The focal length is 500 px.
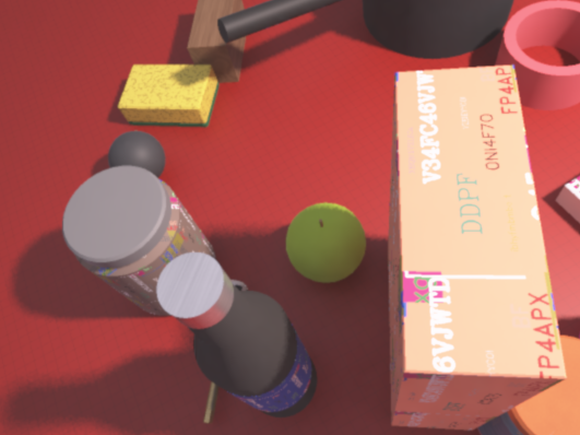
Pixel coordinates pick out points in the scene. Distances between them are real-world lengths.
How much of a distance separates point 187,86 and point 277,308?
335mm

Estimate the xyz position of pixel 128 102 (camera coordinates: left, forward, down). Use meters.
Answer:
(0.176, 0.548, -0.126)

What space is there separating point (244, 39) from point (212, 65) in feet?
0.23

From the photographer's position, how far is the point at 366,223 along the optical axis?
0.47 meters

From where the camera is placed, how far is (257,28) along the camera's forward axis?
0.46 m

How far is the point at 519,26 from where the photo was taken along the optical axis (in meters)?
0.50

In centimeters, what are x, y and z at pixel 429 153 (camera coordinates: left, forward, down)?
(-6.7, 24.2, -3.1)

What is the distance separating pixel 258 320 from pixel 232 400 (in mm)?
183

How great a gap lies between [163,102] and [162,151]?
2.53 inches

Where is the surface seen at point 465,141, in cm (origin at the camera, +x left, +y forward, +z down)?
(-8.4, 24.2, -3.6)

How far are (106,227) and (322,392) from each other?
21.5 centimetres

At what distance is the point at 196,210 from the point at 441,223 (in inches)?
12.92

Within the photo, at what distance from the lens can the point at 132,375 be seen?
1.438 ft

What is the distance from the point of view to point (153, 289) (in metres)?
0.40

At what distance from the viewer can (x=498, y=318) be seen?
0.20 metres

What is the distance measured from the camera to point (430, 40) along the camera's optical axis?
0.53 metres

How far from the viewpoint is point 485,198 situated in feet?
0.74

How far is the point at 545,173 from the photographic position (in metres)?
0.47
